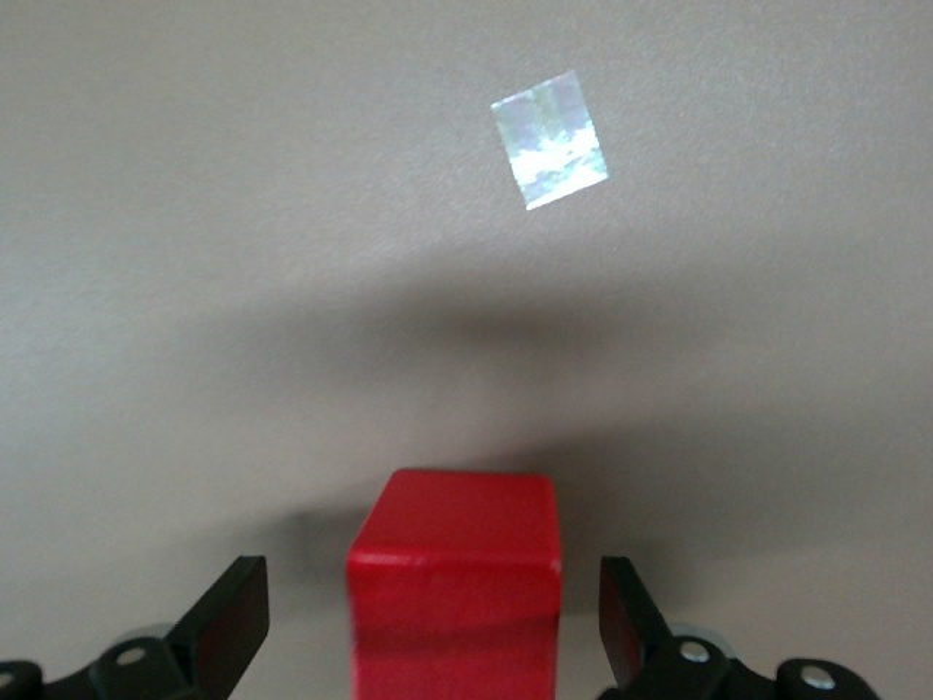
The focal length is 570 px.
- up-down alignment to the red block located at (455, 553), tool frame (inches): up by 0.8
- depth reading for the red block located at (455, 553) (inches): 5.1
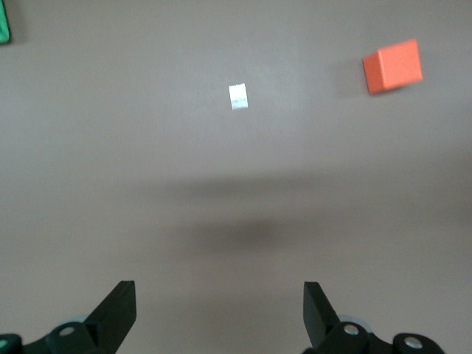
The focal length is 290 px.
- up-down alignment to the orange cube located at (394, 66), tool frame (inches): up by 7.4
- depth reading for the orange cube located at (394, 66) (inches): 14.2
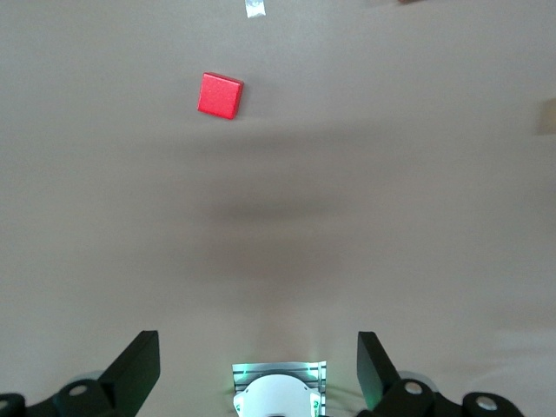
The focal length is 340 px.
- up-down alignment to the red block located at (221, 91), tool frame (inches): up by 7.7
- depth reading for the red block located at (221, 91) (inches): 17.3
